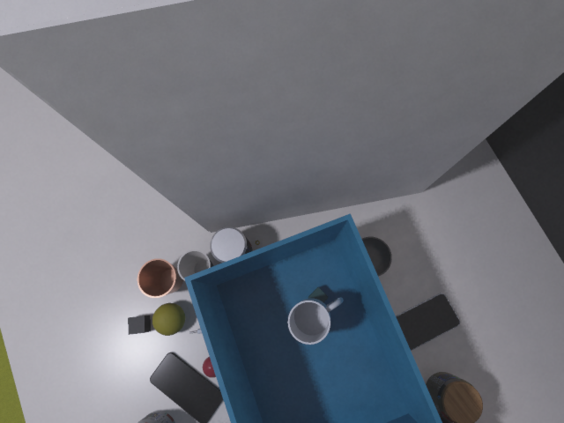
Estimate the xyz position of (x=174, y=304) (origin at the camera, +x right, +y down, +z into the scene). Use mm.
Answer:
(-226, 195, 806)

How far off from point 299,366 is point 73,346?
490 mm

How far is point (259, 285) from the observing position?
0.847m

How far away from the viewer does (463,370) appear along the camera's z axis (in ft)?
2.618

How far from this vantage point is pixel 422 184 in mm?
809

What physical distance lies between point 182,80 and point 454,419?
0.726 meters

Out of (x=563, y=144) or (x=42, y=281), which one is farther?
(x=42, y=281)

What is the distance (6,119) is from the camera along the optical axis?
3.159 feet

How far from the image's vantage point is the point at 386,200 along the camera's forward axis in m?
0.884

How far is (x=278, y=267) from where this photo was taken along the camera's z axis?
33.67 inches

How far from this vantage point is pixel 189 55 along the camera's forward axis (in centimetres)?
27.8

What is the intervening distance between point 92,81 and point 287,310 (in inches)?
25.55

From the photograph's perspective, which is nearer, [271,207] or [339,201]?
[271,207]

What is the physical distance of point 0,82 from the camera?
3.239 feet

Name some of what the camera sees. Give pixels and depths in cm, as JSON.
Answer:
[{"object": "mug", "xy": [311, 320], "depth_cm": 79.6}, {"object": "cube", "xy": [138, 324], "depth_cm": 80.6}, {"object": "cup", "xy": [159, 278], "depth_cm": 85.2}, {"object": "phone", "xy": [427, 321], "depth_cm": 81.4}]

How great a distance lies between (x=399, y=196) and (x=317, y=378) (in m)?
0.436

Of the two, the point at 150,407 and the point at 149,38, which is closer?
the point at 149,38

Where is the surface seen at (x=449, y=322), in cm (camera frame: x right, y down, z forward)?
(35.5, 23.4, 81.2)
